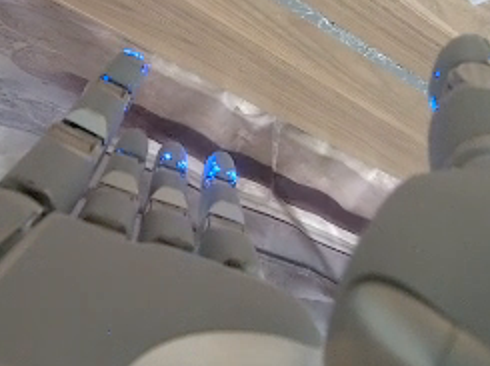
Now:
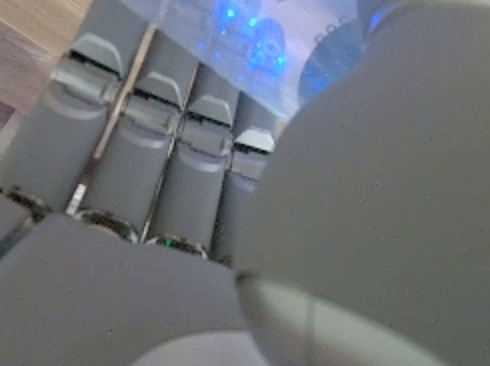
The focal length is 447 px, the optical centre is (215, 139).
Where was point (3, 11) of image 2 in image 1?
out of view
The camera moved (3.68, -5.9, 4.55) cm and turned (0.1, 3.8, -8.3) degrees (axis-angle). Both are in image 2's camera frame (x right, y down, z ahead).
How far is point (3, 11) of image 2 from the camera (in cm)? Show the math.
In image 1: out of view, so can't triangulate
Estimated depth ≈ 45.2 cm
